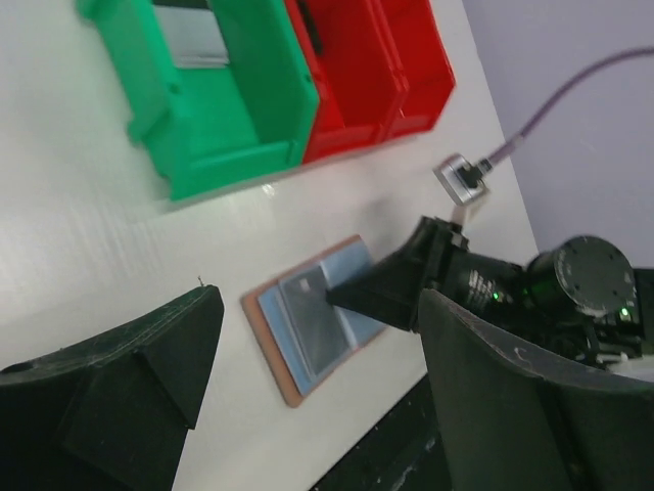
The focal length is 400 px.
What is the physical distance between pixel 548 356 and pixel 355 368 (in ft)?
1.066

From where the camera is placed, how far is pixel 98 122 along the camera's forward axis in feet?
0.884

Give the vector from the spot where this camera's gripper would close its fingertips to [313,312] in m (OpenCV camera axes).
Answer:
(-0.012, 0.040, 0.208)

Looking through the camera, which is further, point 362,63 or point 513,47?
point 513,47

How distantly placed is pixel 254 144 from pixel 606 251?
28.4 cm

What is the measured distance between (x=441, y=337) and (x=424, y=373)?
381 millimetres

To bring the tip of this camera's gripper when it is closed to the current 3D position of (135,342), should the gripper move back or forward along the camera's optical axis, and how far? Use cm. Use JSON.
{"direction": "back", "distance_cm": 6.0}

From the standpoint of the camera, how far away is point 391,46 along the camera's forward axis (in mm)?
388

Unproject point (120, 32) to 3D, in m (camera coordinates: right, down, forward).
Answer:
(-0.133, -0.137, 0.249)

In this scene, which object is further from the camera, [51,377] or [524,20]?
[524,20]

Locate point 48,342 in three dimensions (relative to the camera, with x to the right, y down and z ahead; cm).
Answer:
(-16.6, 5.4, 23.2)

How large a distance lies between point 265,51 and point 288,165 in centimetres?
8.9

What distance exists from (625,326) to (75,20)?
0.458 meters

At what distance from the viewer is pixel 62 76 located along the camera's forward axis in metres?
0.259

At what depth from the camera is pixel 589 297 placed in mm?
267

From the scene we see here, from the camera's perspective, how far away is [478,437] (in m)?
0.086

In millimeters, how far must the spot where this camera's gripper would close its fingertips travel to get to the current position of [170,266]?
177

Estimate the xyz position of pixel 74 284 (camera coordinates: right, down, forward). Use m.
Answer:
(-0.160, 0.022, 0.246)

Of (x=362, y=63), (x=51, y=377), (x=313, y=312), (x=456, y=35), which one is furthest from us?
(x=456, y=35)

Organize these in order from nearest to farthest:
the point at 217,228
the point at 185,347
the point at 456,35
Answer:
the point at 185,347 → the point at 217,228 → the point at 456,35

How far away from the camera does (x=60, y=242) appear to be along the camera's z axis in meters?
0.244

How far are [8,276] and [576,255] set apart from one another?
0.358 meters

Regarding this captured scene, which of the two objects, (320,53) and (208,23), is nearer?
(208,23)

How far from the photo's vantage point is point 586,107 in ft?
2.192

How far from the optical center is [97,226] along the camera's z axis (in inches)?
10.22

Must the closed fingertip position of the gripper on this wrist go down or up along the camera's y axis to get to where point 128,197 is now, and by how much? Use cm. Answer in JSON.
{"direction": "up", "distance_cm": 5.2}

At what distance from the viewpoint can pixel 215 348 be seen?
0.465 feet
